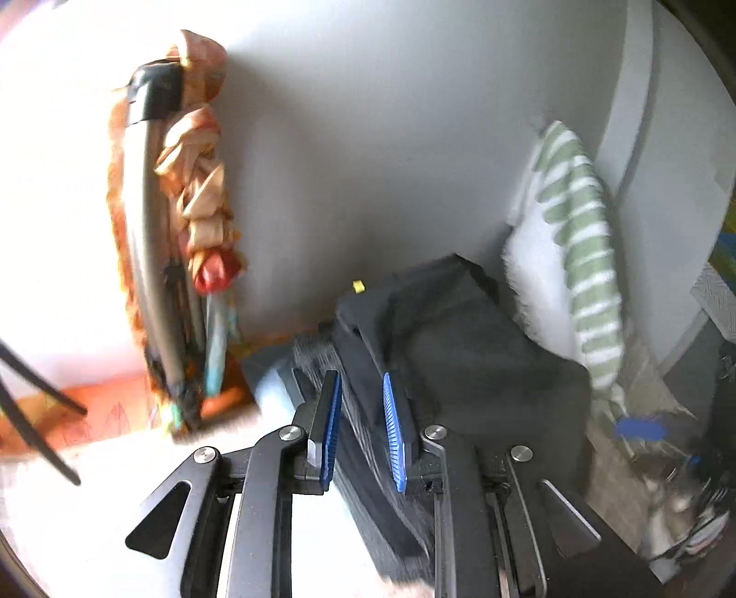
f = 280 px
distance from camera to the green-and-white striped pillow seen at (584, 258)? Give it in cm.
Approximately 39.1cm.

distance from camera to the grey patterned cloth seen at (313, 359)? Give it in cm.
Approximately 24.7cm.

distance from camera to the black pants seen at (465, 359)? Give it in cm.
Approximately 22.2cm.

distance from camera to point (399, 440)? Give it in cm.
Approximately 7.9cm.

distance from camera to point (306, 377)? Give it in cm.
Approximately 24.1cm.

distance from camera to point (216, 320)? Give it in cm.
Approximately 20.3cm.

